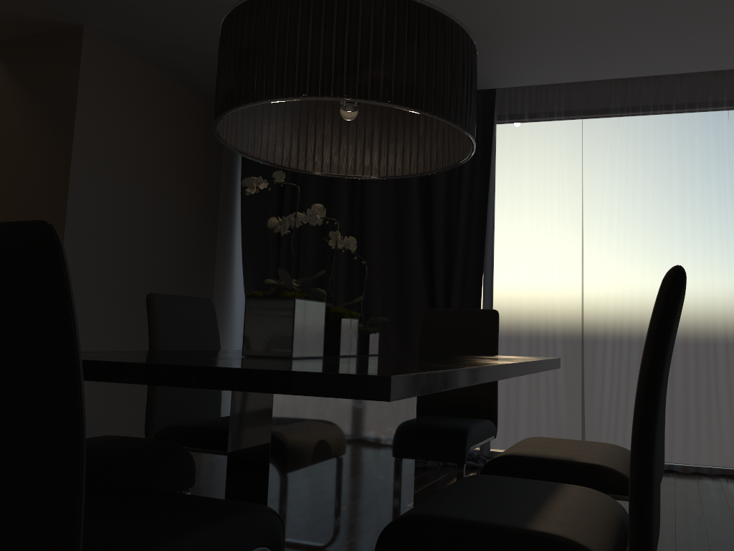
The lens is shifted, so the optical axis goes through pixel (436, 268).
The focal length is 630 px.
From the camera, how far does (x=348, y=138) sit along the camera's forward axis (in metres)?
1.92

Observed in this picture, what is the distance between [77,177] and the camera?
3.47m

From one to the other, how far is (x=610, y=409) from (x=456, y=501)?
322 centimetres

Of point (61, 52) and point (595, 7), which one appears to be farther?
point (61, 52)

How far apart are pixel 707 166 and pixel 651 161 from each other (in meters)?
0.36

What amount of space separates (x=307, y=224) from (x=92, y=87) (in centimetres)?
165

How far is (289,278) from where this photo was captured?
163 cm

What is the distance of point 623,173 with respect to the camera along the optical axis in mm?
4410

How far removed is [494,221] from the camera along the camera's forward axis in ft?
15.2

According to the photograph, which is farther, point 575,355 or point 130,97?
point 575,355

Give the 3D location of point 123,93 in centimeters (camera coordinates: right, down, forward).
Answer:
(-188, -106, 380)

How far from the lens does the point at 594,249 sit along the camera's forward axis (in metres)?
4.40

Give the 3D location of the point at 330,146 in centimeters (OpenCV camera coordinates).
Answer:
(-34, -39, 201)

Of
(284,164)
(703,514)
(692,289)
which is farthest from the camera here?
(692,289)

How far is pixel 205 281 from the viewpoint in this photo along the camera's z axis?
14.9 feet

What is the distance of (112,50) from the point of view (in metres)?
3.71

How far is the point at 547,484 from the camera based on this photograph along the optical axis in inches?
58.1

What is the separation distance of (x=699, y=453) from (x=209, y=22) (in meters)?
3.94

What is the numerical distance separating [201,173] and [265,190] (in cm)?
59

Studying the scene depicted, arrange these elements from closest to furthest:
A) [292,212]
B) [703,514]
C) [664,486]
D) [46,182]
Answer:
[703,514] → [46,182] → [664,486] → [292,212]

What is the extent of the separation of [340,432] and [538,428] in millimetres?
2816

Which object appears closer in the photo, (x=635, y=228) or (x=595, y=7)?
(x=595, y=7)

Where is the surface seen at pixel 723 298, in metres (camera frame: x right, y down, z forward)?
(1.87, 0.19, 4.10)
